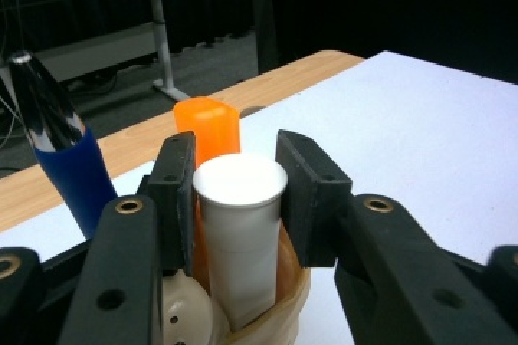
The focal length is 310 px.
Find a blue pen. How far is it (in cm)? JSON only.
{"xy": [65, 145], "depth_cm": 6.2}
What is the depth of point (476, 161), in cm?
26.7
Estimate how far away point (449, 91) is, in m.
0.362
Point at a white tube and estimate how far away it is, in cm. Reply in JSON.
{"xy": [241, 178], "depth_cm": 8.4}
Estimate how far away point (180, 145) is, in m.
0.084
